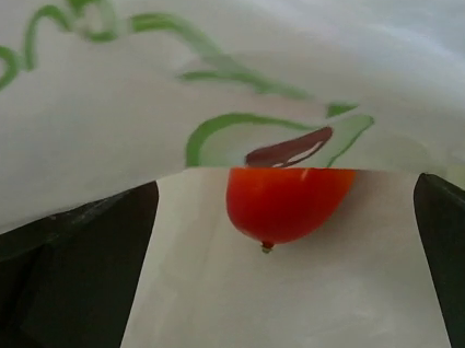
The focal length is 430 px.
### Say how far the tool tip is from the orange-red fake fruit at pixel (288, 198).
0.041 m

